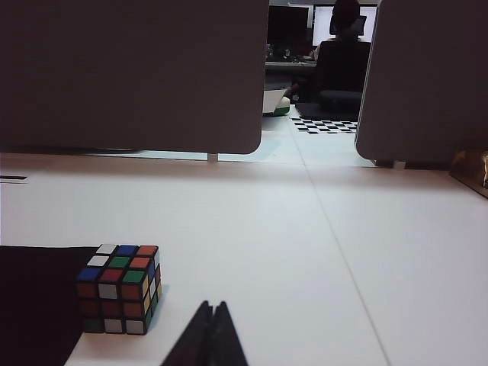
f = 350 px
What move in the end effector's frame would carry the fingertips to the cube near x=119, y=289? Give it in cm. left by 10.3 centimeters / down by 15.0 centimeters / forward by 14.0 centimeters
